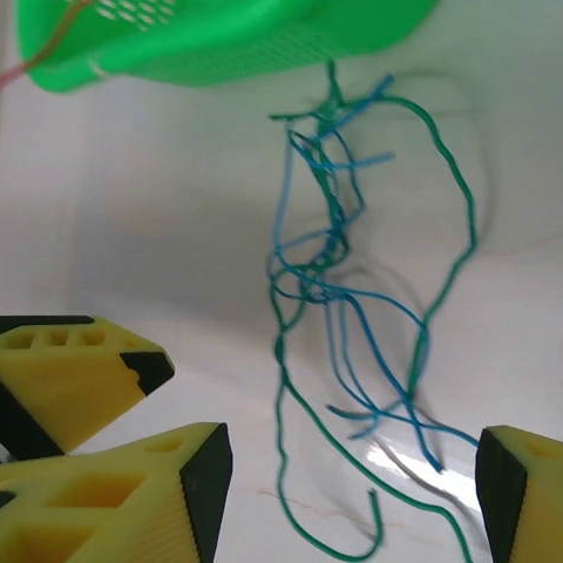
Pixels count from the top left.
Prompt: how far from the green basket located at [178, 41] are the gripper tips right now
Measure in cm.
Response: Distance is 16.1 cm.

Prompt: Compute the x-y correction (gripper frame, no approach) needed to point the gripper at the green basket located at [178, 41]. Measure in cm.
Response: Move 6.6 cm to the left and 7.6 cm up.

